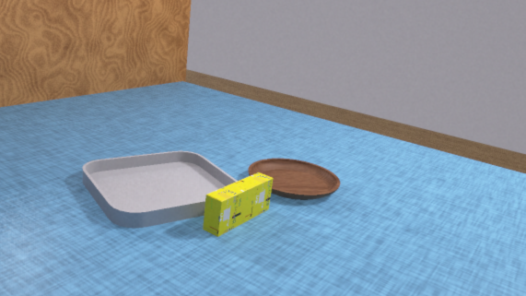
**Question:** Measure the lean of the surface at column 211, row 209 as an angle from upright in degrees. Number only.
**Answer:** 0

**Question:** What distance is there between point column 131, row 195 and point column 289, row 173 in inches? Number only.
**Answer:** 10

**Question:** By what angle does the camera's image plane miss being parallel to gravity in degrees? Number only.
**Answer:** 19

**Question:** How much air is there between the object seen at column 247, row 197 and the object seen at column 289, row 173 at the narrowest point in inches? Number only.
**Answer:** 1

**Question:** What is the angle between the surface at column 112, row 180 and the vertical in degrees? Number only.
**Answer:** 90

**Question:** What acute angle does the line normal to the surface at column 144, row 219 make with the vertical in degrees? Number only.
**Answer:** 90

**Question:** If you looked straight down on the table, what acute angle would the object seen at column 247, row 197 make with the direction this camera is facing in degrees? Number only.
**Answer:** 32

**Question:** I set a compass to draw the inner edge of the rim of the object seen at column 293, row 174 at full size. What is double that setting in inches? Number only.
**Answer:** 5

